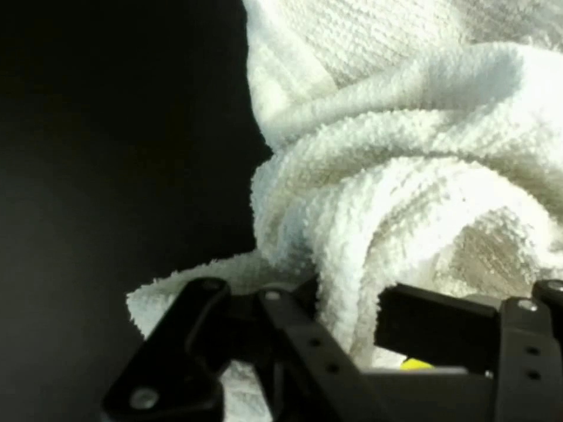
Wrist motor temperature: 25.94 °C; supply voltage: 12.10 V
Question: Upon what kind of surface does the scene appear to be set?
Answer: A plain, dark surface

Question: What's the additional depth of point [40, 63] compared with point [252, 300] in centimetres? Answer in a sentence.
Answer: The front-to-back separation from point [252, 300] back to point [40, 63] is 7.8 centimetres.

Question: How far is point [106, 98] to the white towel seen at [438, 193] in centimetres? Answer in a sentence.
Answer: As the crow flies, point [106, 98] to the white towel seen at [438, 193] is 15.7 centimetres.

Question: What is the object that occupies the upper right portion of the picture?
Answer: It is a crumpled white towel.

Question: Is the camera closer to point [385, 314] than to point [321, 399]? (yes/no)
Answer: no

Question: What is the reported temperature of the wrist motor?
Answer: The wrist motor temperature is reported as 25.94 °C.

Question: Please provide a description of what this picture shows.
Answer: A black robotic gripper is positioned at a crumpled white terry cloth, which lies against a dark background with a small patch of yellow visible near the bottom.

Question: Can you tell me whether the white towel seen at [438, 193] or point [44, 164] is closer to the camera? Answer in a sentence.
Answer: Weighing the white towel seen at [438, 193] against point [44, 164] for camera distance, the nearer is the white towel seen at [438, 193].

